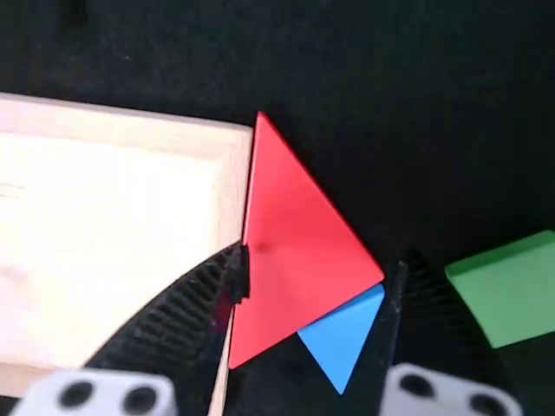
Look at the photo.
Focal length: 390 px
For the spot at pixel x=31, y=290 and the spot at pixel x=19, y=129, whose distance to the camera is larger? spot at pixel x=31, y=290
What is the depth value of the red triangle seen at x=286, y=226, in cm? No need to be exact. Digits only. 13
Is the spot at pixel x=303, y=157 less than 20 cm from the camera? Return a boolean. True
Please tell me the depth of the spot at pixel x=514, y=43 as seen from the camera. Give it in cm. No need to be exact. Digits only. 11
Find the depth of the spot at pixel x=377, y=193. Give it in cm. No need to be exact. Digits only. 13
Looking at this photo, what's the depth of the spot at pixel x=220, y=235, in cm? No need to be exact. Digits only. 14
